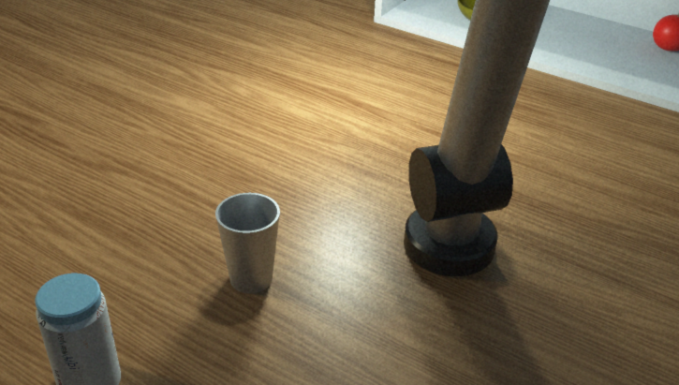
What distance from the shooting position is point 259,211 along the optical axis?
3.264ft

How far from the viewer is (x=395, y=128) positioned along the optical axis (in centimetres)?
132.6

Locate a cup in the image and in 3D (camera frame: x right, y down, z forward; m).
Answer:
[248, 246], at (-0.110, 0.066, 0.941)

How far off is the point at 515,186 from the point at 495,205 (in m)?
0.217

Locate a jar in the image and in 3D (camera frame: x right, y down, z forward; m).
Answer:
(78, 338), at (-0.266, 0.149, 0.787)

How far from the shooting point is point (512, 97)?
0.877 m

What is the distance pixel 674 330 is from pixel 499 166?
11.61 inches

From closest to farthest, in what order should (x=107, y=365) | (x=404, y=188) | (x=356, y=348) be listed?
(x=107, y=365), (x=356, y=348), (x=404, y=188)

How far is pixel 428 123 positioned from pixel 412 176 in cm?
33.2

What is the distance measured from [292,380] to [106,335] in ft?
0.708

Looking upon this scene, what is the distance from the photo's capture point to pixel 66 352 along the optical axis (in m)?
0.795

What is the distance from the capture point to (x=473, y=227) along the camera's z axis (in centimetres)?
102.6

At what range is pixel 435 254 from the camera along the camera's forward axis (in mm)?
1022

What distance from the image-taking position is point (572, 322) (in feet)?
3.211

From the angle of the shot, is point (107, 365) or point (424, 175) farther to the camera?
point (424, 175)

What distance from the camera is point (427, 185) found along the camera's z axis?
983mm

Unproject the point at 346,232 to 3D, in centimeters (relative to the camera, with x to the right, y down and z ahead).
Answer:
(0.9, 5.7, 110.4)

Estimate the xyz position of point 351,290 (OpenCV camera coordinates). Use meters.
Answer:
(0.016, 0.127, 1.011)

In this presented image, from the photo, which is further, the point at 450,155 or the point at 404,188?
the point at 404,188
